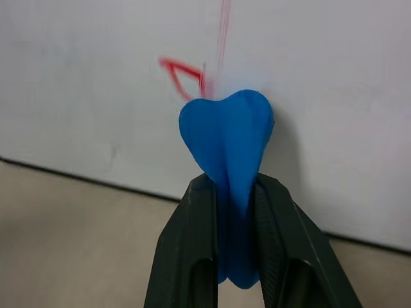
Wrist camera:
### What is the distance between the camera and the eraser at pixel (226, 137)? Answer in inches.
4 in

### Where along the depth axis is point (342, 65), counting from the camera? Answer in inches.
4 in

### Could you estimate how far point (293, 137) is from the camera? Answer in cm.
11 cm

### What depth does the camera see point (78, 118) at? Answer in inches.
5 in

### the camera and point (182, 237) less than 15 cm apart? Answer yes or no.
yes

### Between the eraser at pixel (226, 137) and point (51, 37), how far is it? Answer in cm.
9 cm

